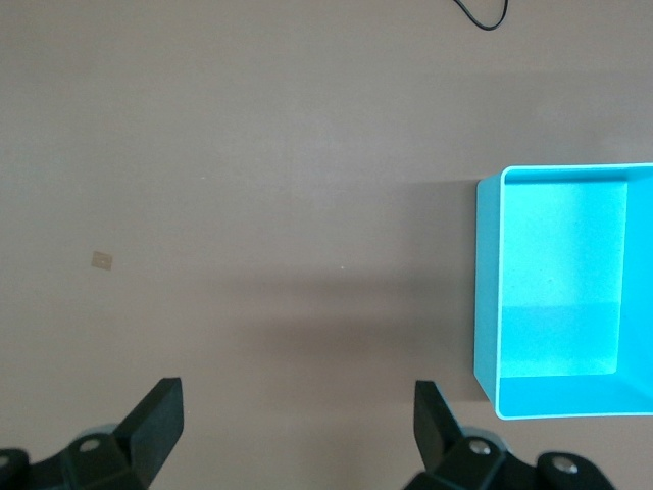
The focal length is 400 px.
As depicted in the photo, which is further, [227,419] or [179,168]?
[227,419]

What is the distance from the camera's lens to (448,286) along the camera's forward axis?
588mm

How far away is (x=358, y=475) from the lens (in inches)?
24.28

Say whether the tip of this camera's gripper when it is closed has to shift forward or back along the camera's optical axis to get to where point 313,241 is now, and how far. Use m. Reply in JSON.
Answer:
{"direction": "forward", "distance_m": 0.415}

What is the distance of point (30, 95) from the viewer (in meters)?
0.553

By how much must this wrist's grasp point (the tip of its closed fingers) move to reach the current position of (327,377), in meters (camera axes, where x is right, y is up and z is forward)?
(0.008, -0.139, 0.436)

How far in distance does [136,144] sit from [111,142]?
3.5 cm

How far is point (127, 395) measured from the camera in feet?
1.967

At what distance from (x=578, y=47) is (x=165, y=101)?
59.0 centimetres

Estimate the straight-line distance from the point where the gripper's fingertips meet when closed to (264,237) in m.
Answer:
0.428

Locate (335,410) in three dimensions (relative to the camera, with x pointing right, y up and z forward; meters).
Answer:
(0.009, -0.253, 0.606)

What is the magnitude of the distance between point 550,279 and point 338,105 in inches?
15.94

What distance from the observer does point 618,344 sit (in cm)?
59.6

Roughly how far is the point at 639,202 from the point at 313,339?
0.512 meters

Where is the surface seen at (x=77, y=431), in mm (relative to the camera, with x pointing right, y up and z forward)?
(-390, -286, 604)

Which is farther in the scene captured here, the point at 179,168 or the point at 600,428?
the point at 600,428

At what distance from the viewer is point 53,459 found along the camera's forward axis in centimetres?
10.6

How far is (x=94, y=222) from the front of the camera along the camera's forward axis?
1.878 feet

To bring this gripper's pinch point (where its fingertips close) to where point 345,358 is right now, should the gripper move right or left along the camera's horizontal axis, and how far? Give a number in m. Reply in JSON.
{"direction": "right", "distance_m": 0.035}

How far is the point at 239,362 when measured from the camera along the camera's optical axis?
0.596m

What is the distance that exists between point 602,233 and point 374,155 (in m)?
0.358

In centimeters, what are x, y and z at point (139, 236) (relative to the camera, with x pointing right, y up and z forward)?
(-27.8, 1.5, 57.5)

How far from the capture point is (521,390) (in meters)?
0.565

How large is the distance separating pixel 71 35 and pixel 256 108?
0.902ft
